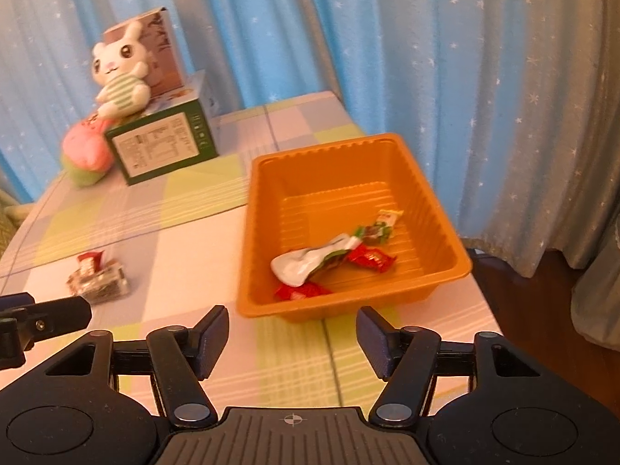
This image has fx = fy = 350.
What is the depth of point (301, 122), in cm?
71.0
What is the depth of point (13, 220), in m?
1.166
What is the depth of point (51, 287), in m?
0.476
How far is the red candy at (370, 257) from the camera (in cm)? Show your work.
True size ≈ 5.0 cm
Edge pixels: (350, 251), (392, 265)
Apparent size = √((392 − 350)² + (265 − 251)²) = 44 px
Distance from the camera = focal length × true size ÷ apparent size = 350 × 5.0 ÷ 44 = 39.8 cm
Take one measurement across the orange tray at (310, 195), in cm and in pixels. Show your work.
True size ≈ 21.6 cm
Edge pixels: (243, 245), (442, 209)
Apparent size = √((442 − 243)² + (245 − 209)²) = 202 px
